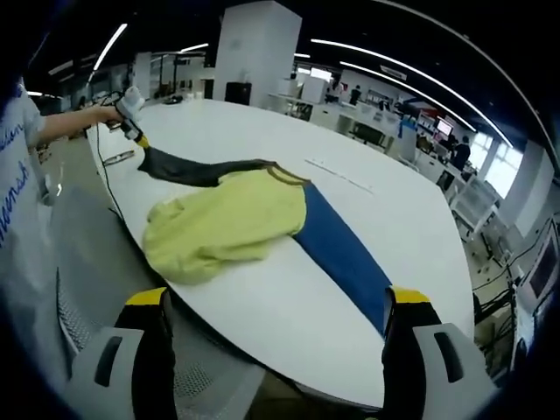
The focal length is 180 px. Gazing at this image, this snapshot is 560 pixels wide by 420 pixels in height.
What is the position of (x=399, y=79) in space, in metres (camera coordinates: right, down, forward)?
(3.908, -4.215, 3.830)

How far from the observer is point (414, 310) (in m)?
0.062

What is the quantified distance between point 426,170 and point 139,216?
2617 mm

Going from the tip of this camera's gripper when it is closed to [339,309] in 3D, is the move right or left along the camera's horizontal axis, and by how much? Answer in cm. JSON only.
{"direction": "right", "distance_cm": 8.7}

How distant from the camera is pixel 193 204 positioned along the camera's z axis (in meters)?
0.353

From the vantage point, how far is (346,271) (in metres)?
0.311

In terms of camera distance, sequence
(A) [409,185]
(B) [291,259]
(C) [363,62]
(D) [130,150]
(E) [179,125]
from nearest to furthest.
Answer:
1. (B) [291,259]
2. (D) [130,150]
3. (A) [409,185]
4. (E) [179,125]
5. (C) [363,62]

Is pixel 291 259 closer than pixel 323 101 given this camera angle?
Yes

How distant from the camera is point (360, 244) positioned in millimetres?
369

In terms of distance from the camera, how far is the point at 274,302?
0.832 ft

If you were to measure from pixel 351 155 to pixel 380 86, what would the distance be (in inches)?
239.67

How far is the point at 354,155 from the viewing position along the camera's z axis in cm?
80.4

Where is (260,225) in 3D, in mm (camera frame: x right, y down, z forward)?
(-33, 28, 346)

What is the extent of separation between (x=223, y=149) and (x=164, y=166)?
22.3cm

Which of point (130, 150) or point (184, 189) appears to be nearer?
point (184, 189)

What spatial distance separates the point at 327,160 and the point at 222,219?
1.624 feet

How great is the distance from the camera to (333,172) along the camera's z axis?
24.01 inches

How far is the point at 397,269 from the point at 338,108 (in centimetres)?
257.8

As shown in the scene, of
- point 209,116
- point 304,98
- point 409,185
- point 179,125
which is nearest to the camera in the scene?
point 409,185

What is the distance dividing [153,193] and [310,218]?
383 millimetres

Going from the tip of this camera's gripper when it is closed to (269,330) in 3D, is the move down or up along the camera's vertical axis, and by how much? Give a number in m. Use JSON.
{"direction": "down", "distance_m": 0.111}

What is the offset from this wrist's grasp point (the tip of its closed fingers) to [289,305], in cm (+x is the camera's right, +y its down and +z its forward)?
(0.6, 8.8, 12.5)

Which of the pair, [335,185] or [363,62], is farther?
[363,62]

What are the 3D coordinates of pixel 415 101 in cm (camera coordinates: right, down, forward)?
(438.5, -346.2, 390.6)

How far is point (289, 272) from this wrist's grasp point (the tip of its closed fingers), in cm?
17.7

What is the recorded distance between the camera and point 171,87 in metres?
4.196

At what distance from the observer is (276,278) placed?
28.6 centimetres
